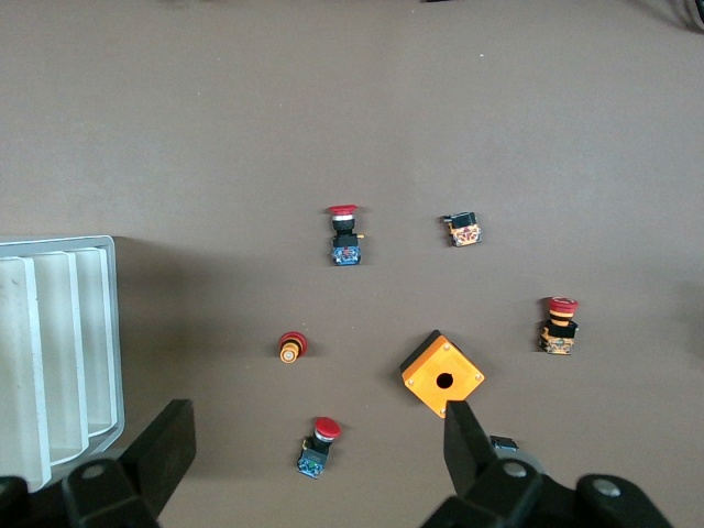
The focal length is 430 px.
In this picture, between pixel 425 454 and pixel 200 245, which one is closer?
pixel 200 245

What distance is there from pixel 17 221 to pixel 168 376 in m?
0.29

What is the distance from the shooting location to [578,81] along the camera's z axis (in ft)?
1.82

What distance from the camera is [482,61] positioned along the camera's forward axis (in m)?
0.55

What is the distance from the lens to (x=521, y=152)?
567 millimetres

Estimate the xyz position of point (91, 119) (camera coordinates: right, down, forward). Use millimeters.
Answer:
(-348, -197, 557)

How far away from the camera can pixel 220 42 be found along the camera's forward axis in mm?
546

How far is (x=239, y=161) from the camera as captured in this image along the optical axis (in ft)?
1.86

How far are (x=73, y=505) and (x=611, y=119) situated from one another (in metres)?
0.67

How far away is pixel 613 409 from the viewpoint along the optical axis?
61.5 cm

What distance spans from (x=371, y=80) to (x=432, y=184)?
15.7cm

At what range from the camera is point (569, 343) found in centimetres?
57.3

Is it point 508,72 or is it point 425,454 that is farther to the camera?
point 425,454

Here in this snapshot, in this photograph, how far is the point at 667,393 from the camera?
2.008 feet

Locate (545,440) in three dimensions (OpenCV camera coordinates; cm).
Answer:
(27.8, 25.2, 62.0)

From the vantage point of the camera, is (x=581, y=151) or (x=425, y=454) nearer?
(x=581, y=151)

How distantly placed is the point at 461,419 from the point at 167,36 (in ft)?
1.98

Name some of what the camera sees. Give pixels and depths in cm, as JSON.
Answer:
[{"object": "ribbed grey tray", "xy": [56, 341], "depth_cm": 48.5}]
